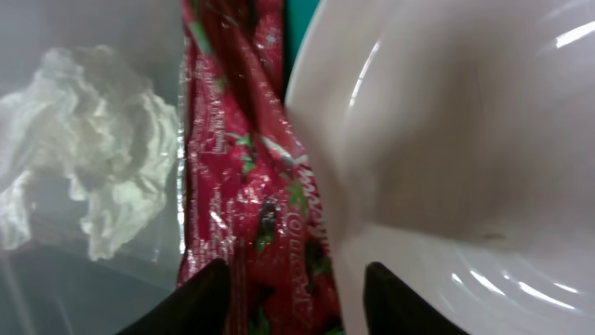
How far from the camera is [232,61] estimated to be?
10.5 cm

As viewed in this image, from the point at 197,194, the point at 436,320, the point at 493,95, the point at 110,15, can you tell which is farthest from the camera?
the point at 110,15

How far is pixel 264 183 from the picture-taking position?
0.322ft

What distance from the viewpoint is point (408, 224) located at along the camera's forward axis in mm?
106

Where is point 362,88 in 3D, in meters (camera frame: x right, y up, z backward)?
(0.020, 0.025, -0.095)

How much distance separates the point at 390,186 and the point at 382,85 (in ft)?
0.114

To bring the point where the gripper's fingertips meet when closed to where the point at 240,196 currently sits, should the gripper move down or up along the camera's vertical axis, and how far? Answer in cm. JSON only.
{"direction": "up", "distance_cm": 2.5}

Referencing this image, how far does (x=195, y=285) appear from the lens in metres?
0.074

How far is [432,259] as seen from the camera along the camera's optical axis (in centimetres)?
10.6

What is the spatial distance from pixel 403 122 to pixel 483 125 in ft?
0.074

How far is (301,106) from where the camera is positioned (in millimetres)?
99

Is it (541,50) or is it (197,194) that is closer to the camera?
(541,50)

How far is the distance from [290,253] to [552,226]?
77 mm

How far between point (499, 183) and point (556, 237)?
2.2 cm

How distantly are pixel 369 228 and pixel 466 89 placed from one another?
5.6 cm

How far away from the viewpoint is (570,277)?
0.089 m

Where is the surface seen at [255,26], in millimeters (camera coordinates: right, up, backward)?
(-15, 50, -105)

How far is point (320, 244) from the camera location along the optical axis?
0.092 meters

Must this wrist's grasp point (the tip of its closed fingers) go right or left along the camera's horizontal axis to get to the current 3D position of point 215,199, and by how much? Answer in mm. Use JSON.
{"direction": "left", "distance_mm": 27}

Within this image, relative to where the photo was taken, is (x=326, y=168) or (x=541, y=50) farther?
(x=326, y=168)

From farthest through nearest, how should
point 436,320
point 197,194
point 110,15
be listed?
1. point 110,15
2. point 197,194
3. point 436,320

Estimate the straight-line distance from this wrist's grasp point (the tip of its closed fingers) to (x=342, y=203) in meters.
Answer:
0.032

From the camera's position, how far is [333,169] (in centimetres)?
10.8

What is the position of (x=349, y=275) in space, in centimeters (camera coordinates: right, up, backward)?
(2.0, -4.2, -11.8)

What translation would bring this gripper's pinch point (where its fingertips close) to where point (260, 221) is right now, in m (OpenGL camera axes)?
(-0.011, 0.017, -0.001)

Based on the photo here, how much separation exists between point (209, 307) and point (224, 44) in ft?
0.274

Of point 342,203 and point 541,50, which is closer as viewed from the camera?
point 541,50
